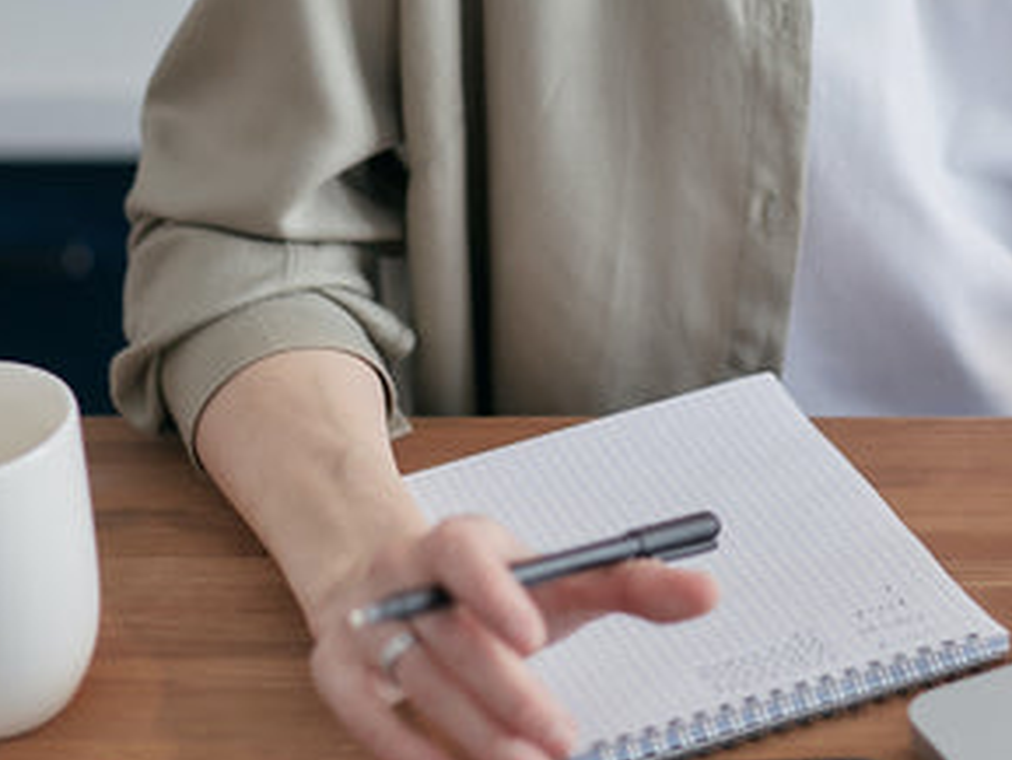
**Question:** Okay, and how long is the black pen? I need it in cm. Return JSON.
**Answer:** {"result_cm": 12.3}

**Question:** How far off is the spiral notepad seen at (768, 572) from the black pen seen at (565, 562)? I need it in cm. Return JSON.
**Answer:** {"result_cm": 13.5}

